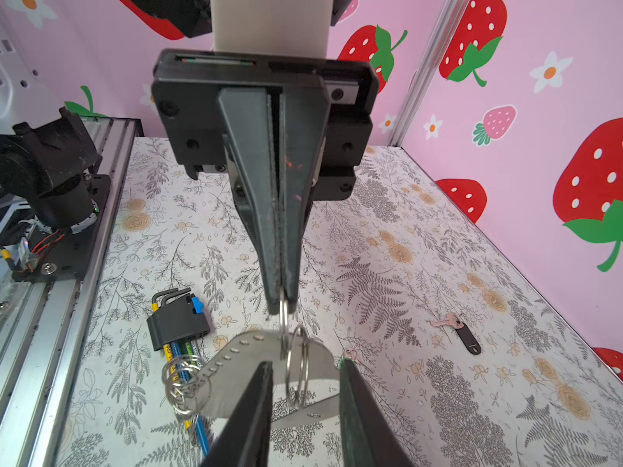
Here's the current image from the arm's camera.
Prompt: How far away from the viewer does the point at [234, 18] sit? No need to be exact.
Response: 11 centimetres.

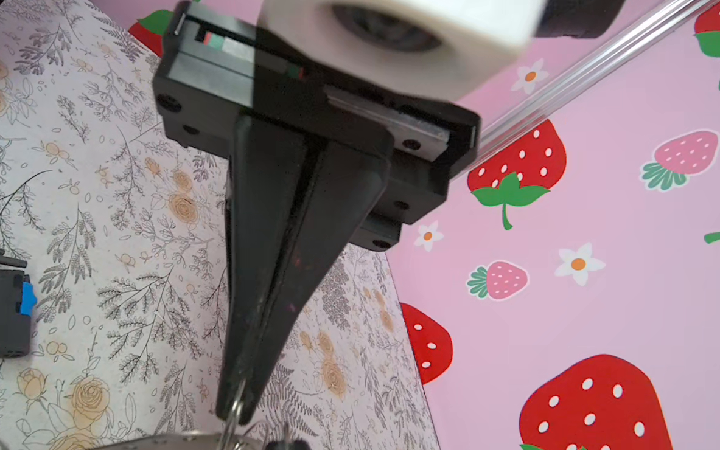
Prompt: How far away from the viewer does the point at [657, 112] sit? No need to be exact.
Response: 73 centimetres.

